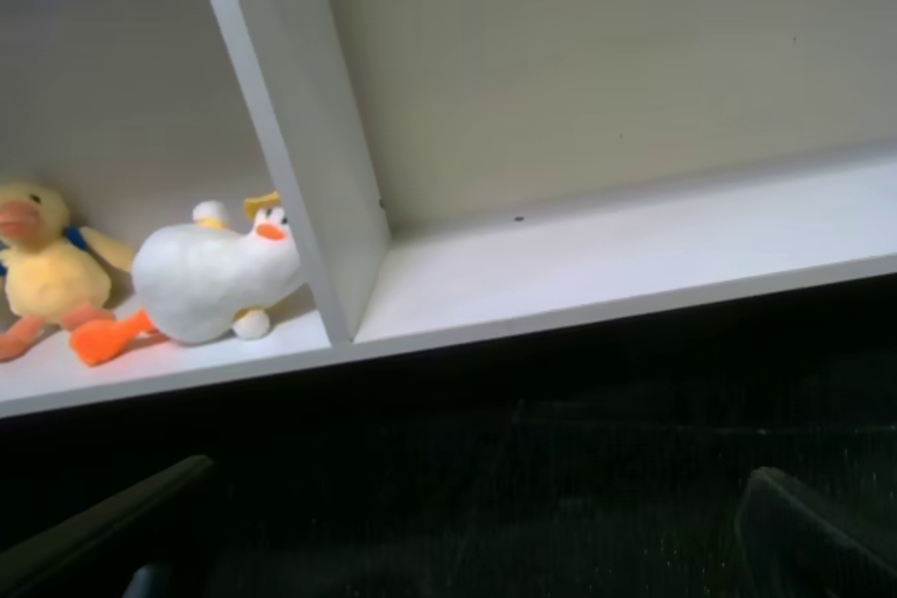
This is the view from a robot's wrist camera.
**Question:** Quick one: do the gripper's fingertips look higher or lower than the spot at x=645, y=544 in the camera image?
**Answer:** higher

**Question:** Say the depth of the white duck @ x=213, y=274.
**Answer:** about 32.0 centimeters

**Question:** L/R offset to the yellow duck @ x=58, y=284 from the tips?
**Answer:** left 31.5 centimeters

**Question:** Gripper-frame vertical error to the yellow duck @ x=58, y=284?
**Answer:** down 10.1 centimeters

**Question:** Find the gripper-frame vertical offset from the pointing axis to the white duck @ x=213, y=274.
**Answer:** down 6.2 centimeters

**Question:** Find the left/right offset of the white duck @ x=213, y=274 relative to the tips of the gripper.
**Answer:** left 16.3 centimeters

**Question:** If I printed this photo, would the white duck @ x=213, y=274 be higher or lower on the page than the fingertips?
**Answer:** higher

